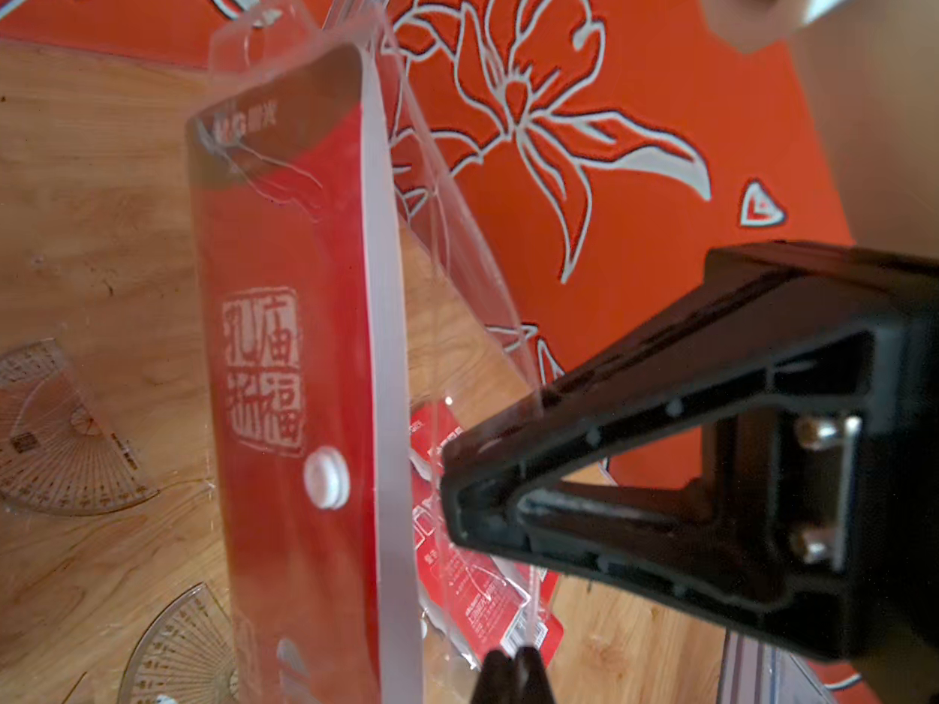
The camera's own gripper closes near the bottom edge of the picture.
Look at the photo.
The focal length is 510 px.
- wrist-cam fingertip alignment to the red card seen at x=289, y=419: Left by 5.1 cm / up by 3.0 cm.
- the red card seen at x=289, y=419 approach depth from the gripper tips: 3.8 cm.
